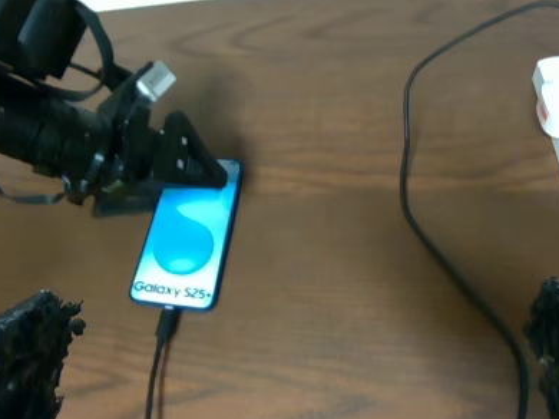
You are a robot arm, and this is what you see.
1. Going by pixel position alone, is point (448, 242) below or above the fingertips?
above
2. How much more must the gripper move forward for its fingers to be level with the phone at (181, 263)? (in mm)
274
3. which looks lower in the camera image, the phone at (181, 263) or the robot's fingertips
the robot's fingertips
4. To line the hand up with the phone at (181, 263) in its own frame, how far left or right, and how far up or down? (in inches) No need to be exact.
4 to the left / 7 down
